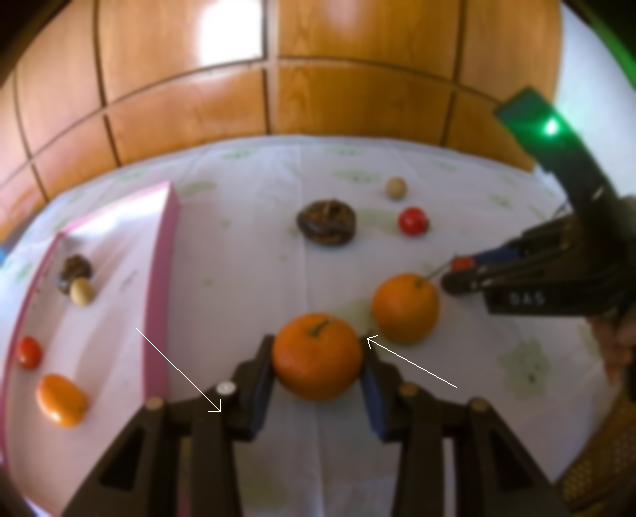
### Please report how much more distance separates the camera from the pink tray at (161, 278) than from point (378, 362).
57 mm

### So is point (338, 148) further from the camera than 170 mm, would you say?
yes

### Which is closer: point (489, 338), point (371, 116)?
point (489, 338)

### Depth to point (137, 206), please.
213 mm

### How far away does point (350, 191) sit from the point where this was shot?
265 mm

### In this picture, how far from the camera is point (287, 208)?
234 mm

